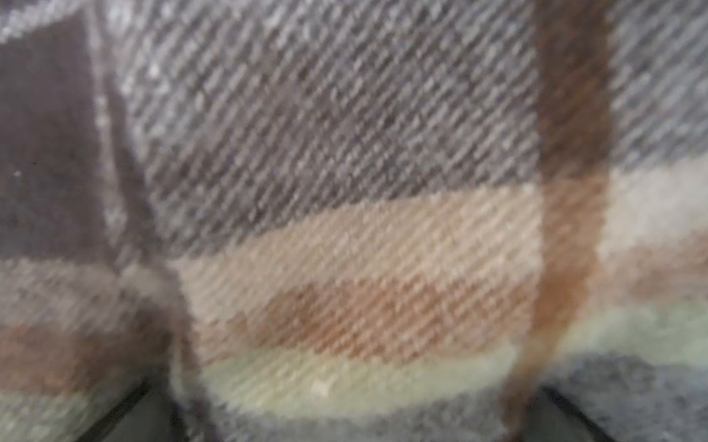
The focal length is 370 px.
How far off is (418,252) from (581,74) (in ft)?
0.132

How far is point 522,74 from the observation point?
6.3 cm

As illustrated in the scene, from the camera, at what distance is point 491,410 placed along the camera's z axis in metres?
0.088

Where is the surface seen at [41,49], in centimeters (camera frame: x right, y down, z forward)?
(-5.3, -2.7, 6.0)

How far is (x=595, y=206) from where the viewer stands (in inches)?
2.70

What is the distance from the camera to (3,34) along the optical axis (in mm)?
59

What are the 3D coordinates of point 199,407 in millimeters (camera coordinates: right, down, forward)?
(-35, 39, 86)

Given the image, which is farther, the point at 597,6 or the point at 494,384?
the point at 494,384

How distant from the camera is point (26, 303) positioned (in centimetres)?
7.5

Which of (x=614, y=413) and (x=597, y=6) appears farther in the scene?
(x=614, y=413)

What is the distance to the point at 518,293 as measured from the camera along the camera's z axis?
0.075 metres

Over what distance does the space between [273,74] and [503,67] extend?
0.127 feet

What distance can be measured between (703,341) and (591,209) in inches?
1.50

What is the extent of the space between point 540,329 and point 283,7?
0.075 meters

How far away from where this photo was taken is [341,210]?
7.1cm

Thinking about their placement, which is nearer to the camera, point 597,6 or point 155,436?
point 597,6

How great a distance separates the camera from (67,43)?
0.060 metres

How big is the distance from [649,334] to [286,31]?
0.299ft

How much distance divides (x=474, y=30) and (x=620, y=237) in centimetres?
4.5

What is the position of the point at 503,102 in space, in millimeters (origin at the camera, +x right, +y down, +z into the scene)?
(26, -20, 64)

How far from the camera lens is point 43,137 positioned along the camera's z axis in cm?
6.5
